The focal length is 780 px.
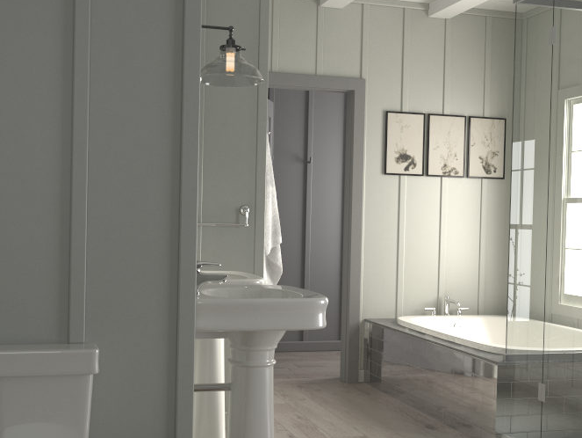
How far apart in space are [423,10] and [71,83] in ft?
13.1

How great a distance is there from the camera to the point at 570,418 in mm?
3625

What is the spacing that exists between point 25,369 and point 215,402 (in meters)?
1.60

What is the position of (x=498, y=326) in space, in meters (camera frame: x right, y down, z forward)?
(1.50, 0.78, 5.73)

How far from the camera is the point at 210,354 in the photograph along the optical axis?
12.0 feet

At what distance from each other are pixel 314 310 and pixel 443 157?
132 inches

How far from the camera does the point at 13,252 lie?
228 centimetres

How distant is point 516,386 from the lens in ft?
13.2

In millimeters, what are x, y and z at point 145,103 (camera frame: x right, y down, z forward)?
(-455, -361, 2408)

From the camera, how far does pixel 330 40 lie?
559cm

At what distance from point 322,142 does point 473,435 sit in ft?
11.0

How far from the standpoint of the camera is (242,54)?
4327 millimetres

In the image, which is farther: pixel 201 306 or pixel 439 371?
pixel 439 371

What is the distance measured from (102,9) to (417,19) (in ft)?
12.6

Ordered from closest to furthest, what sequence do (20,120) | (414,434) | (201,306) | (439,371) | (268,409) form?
(20,120)
(201,306)
(268,409)
(414,434)
(439,371)

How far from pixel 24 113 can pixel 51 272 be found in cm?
49

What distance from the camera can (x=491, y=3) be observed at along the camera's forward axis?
5797mm

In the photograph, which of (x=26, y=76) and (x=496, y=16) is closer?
(x=26, y=76)

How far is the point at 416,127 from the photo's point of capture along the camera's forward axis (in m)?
5.79

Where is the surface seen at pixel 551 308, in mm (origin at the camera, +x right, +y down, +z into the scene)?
(1235, 425, 3770)

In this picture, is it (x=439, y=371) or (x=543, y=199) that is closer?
(x=543, y=199)

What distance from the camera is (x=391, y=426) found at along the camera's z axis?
4493 mm

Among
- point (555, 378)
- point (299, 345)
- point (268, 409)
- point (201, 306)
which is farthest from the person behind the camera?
point (299, 345)
